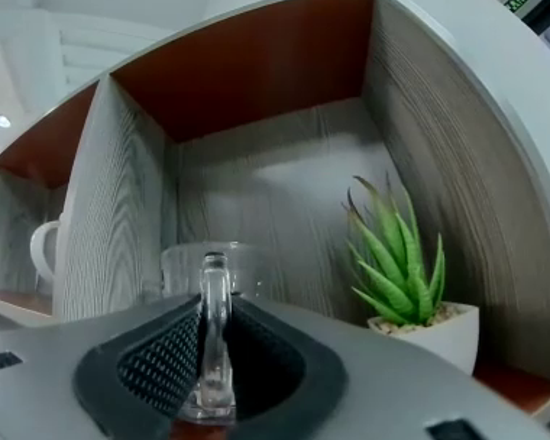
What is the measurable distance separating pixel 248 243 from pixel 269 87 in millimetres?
163

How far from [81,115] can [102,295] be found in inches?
7.91

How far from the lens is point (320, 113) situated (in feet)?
0.782

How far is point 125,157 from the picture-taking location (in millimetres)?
154

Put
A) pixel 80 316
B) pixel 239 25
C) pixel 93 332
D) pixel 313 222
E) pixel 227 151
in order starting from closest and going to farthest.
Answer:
pixel 93 332, pixel 80 316, pixel 239 25, pixel 313 222, pixel 227 151

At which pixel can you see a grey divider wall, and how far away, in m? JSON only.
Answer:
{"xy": [112, 220], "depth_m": 0.135}

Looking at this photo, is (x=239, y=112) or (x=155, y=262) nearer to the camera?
(x=155, y=262)

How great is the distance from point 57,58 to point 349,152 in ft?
7.295

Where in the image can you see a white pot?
(442,340)

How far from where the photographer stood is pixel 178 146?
0.256 m

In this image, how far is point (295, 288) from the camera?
0.206 m

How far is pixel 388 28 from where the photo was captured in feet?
0.426

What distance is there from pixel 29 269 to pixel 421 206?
0.557m

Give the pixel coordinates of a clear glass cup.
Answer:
(213, 275)

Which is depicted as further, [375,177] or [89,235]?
[375,177]

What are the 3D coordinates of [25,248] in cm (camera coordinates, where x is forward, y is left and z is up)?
(22.6, 41.8, -7.3)

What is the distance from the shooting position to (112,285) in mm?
127

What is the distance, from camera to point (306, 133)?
0.236 metres

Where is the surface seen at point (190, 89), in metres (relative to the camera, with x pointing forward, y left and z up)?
(0.178, 0.080, 0.129)

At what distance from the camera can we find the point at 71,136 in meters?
0.185
